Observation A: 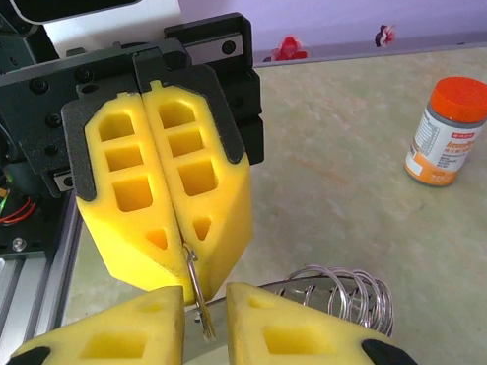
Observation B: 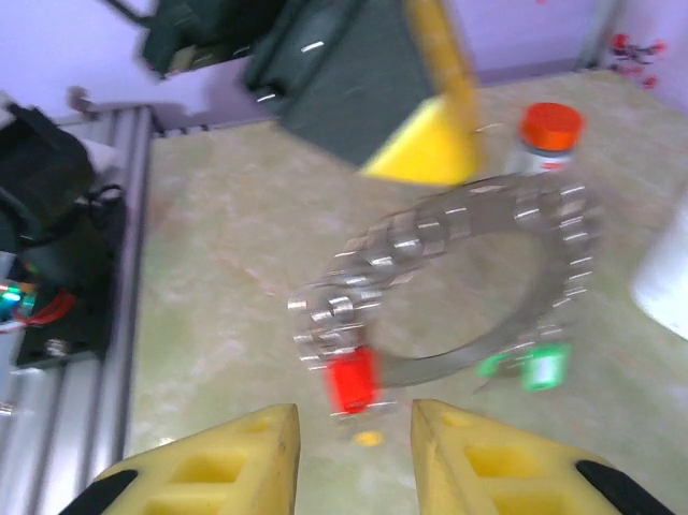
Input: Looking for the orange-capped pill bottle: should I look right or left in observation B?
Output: right
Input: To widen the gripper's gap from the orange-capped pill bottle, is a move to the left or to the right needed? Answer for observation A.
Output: left
